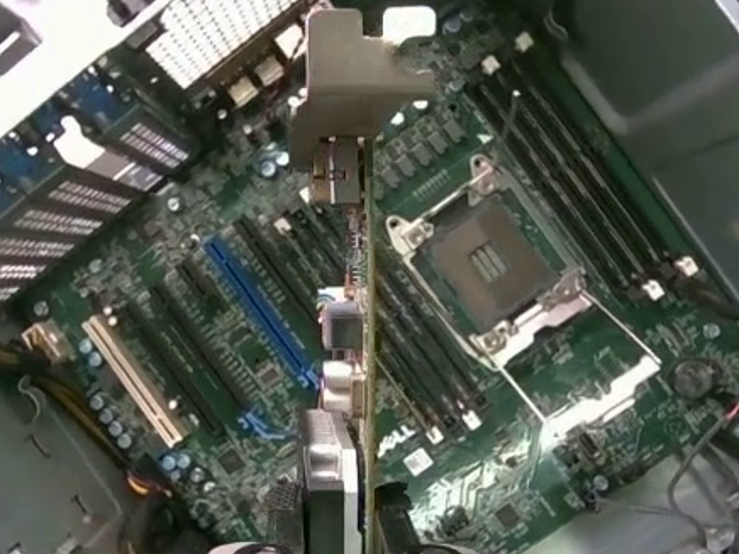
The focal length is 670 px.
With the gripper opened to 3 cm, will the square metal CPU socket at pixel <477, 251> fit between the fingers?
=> No
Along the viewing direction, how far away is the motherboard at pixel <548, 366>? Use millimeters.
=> About 365 mm
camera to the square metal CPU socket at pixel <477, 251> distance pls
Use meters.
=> About 0.364 m
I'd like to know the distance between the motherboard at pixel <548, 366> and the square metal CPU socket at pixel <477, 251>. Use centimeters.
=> About 7.4 cm
